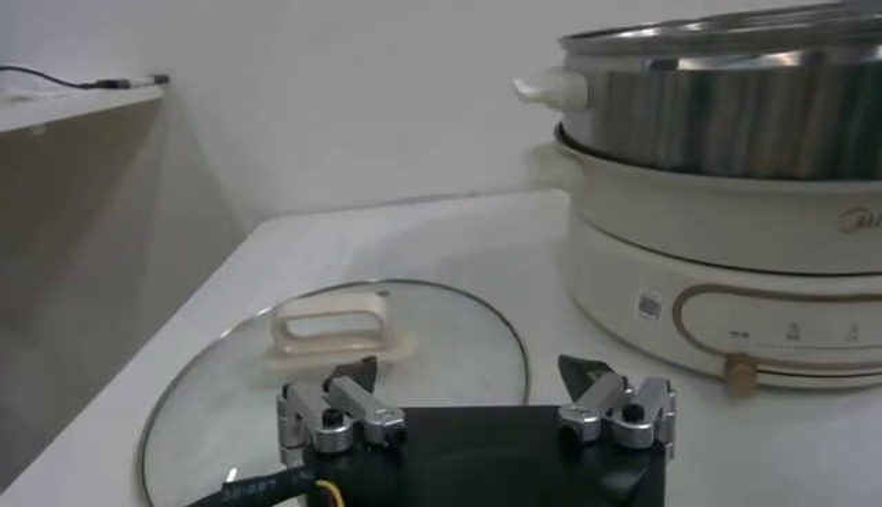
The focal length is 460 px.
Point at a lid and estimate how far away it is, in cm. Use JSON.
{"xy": [445, 346], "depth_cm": 37.5}
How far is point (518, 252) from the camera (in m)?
0.52
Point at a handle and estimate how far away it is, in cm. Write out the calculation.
Pixel: (325, 309)
Endpoints: (271, 327), (387, 320)
Apparent span = sqrt((387 - 271)^2 + (327 - 320)^2) = 116 px
Actual span: about 8.8 cm
Distance = focal length * actual span / apparent span = 460 * 8.8 / 116 = 34.9 cm
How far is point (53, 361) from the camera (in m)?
0.84
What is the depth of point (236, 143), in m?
0.67
